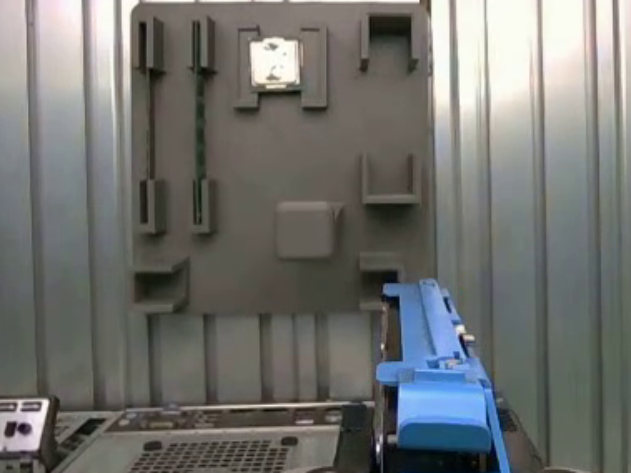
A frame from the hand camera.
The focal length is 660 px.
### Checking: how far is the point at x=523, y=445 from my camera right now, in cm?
Its depth is about 12.6 centimetres.

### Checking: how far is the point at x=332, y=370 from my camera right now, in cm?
I'd estimate 47.7 centimetres.

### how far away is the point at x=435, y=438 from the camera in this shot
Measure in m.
Close to 0.119 metres.

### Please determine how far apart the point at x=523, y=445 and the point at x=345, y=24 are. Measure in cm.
About 37.3 centimetres, straight-line.

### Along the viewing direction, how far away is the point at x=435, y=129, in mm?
Depth: 457 millimetres.

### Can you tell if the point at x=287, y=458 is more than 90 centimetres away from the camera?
No

